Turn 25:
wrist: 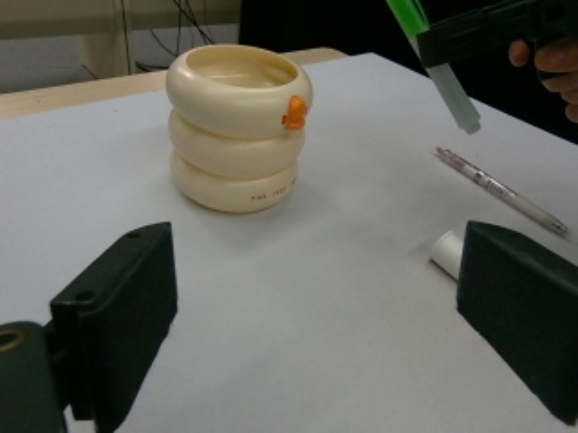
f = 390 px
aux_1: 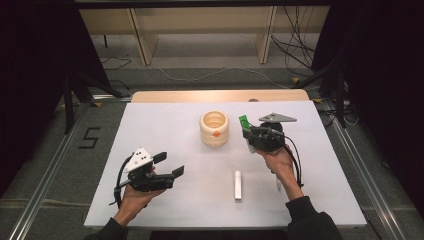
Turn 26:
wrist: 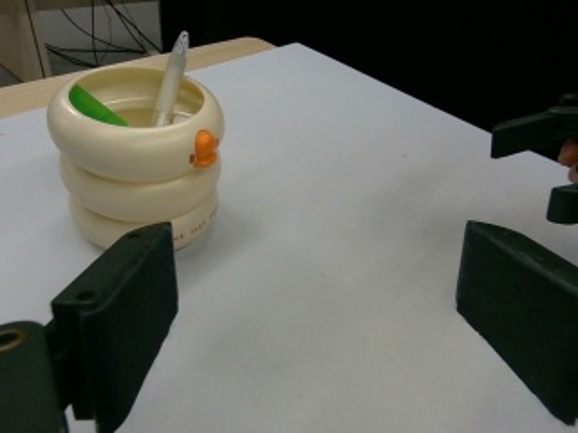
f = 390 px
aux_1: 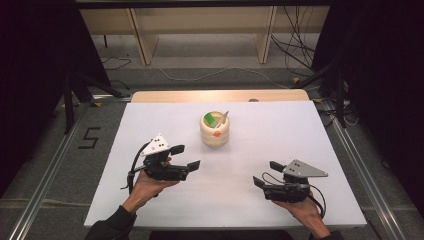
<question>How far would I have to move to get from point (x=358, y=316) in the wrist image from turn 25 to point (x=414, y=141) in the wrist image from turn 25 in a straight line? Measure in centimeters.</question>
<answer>26.4 centimeters</answer>
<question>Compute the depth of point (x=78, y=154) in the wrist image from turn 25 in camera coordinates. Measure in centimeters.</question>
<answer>33.2 centimeters</answer>
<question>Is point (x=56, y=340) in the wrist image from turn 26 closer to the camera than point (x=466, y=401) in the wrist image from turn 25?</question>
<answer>Yes</answer>
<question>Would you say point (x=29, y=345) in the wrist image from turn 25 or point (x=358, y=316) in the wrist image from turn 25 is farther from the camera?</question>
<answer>Point (x=358, y=316) in the wrist image from turn 25</answer>
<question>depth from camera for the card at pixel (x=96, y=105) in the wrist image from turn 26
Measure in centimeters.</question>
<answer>24.2 centimeters</answer>
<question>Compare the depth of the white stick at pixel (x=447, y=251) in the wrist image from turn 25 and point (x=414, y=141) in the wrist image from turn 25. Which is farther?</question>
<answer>Point (x=414, y=141) in the wrist image from turn 25</answer>
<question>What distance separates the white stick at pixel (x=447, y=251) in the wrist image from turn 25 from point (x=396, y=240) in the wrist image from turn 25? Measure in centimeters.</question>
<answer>4.1 centimeters</answer>
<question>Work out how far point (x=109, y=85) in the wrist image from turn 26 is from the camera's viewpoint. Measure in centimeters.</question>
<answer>25.7 centimeters</answer>
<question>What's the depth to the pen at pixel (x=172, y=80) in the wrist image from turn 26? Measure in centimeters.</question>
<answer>25.2 centimeters</answer>
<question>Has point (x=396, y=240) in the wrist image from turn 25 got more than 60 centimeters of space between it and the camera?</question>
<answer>No</answer>
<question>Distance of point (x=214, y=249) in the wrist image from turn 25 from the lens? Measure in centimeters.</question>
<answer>27.1 centimeters</answer>
